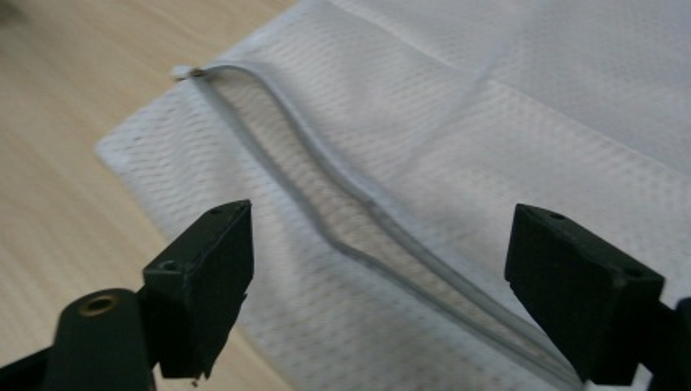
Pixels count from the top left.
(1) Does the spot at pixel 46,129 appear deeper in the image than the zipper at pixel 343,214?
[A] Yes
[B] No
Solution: A
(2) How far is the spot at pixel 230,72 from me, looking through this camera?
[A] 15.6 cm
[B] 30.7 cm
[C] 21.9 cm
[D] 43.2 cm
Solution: C
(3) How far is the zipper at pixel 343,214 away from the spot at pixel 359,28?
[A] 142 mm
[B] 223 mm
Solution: A
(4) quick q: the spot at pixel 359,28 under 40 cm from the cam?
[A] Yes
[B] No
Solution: A
